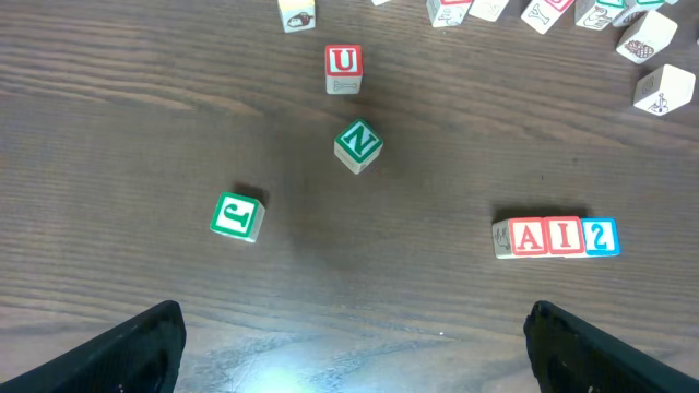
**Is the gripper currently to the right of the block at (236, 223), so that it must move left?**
yes

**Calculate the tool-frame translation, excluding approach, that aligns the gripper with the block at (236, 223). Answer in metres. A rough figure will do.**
The alignment correction needed for the block at (236, 223) in the end effector's frame is 0.09 m left and 0.06 m down.

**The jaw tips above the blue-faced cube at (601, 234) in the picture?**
No.

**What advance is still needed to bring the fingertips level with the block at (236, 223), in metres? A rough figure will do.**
Roughly 0.16 m.

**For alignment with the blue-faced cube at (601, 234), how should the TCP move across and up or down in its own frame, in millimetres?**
Move the gripper 200 mm right and 79 mm down.

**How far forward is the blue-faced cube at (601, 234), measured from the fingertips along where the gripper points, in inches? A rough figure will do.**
About 7 in, forward only.

